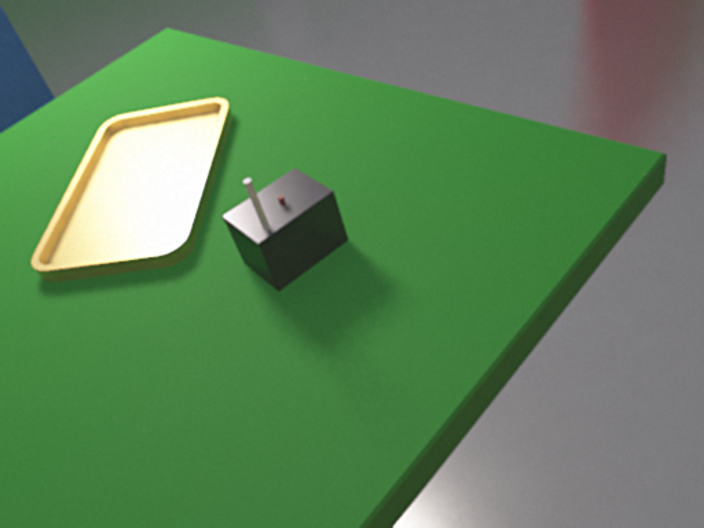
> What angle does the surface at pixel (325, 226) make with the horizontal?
90 degrees
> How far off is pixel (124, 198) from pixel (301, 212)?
21.3 cm
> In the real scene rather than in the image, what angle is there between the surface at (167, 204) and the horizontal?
0 degrees
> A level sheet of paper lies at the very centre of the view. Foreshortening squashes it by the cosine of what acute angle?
47 degrees
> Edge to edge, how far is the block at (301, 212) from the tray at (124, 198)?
5.0 cm
